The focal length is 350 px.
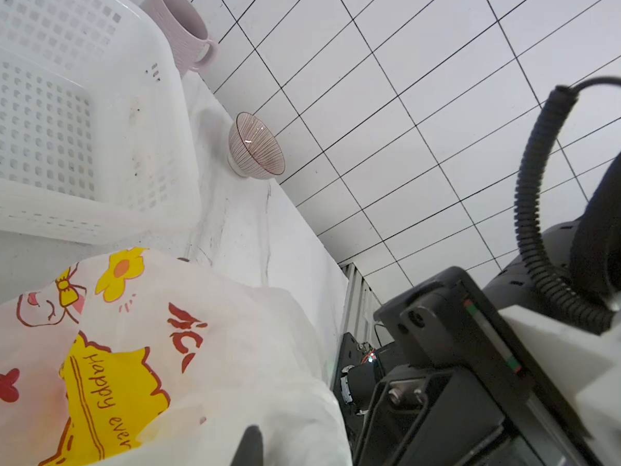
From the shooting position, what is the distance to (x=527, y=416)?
134 millimetres

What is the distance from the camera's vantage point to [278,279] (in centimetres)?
54.7

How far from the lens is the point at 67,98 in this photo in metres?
0.363

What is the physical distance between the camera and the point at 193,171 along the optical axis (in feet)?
1.057

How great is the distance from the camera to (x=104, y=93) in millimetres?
391

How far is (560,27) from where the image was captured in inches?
22.28

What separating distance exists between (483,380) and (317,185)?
627mm

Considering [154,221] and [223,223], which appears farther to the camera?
[223,223]

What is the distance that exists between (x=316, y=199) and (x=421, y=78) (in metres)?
0.282

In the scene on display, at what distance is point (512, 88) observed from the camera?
60.8cm

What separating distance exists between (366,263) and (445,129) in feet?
0.980

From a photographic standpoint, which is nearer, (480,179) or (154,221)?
(154,221)

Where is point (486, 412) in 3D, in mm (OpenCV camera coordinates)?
(63, 61, 133)

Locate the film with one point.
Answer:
(50, 397)

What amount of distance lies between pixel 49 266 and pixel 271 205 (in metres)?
0.398

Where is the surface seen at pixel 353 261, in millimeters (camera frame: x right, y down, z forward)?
(94, 61, 803)

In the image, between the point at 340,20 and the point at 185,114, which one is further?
the point at 340,20

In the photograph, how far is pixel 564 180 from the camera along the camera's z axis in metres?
0.656
